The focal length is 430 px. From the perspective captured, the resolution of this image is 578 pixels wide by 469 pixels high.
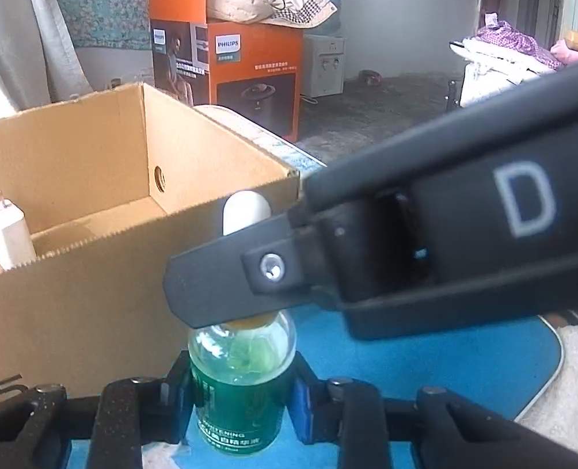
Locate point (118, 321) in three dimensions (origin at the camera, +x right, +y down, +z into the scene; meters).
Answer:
(-0.080, 0.041, 0.188)

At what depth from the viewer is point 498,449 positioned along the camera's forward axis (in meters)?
0.07

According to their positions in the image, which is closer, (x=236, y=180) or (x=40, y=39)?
(x=236, y=180)

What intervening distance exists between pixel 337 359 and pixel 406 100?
8.012 feet

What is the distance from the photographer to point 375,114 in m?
2.16

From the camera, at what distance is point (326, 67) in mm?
2264

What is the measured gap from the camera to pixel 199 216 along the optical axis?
189mm

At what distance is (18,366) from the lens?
16.2cm

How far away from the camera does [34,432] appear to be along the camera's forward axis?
6.6cm

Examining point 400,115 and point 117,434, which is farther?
point 400,115

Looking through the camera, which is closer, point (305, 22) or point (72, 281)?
point (72, 281)

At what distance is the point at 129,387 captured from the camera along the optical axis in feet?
0.30

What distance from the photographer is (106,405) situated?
81mm

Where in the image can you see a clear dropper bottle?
(240, 385)

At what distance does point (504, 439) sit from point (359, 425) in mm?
30

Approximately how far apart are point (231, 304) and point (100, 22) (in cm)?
202.8

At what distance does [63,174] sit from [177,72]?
4.248 feet

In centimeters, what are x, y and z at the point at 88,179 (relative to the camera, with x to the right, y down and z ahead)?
(-18.0, -5.2, 35.7)
